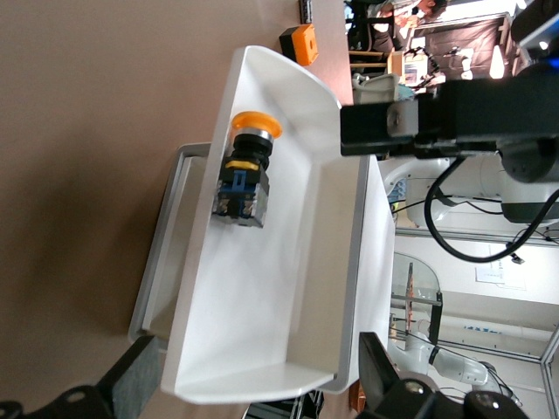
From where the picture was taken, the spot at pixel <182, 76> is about 0.511 meters away.
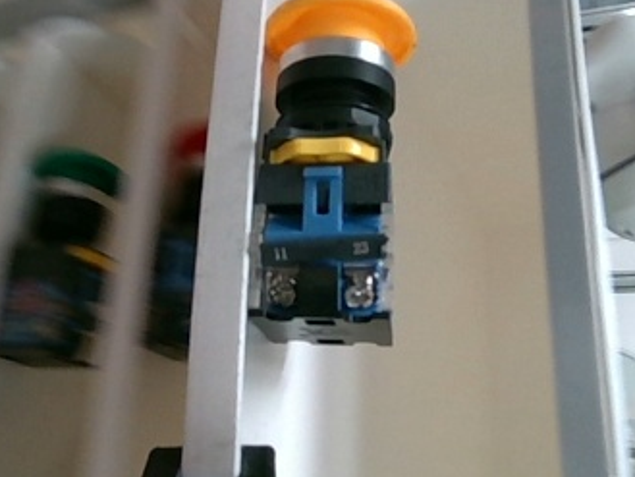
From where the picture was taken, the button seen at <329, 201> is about 0.167 meters away.
